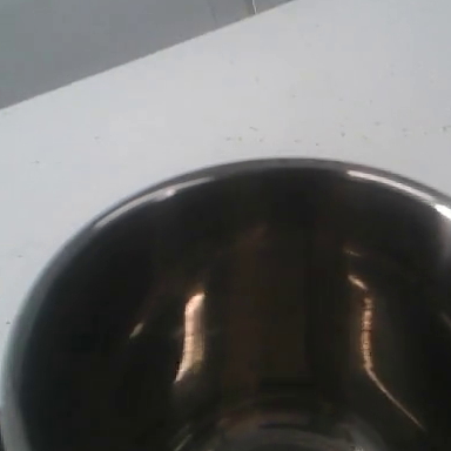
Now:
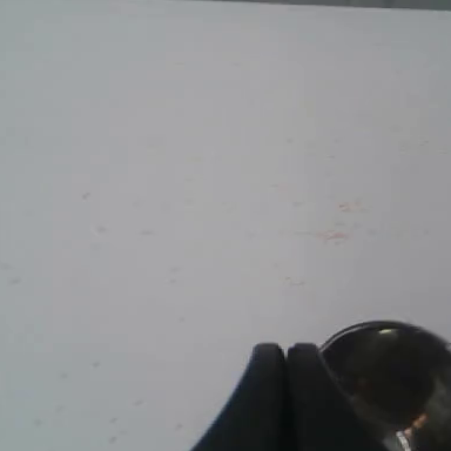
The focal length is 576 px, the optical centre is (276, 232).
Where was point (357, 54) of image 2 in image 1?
[214, 83]
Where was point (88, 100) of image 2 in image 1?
out of view
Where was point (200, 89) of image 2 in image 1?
[62, 179]
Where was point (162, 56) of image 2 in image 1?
[21, 161]
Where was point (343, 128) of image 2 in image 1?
[211, 161]
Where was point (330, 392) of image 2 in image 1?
on the gripper
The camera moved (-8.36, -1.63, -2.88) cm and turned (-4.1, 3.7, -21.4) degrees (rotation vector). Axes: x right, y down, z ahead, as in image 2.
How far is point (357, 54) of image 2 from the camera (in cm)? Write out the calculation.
Same point in image 1: (214, 83)
Lens distortion: small
With the camera's turn undone = (214, 83) rotated by (4.1, -3.7, 21.4) degrees = (243, 18)
Parallax in x = 243 - 357 = -114 px
Pixels from centre = 243 - 276 = -33 px
Depth = (focal length * move right - pixels from centre * move ahead) / parallax = (576 * (-8.36) - (-33) * (-2.88)) / (-114) = (-4815.36 - 95.04) / (-114) = -4910.4 / (-114) = 43.1 cm
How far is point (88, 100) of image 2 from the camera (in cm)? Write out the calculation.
Same point in image 1: out of view, so can't triangulate
Depth ~ 37.3 cm
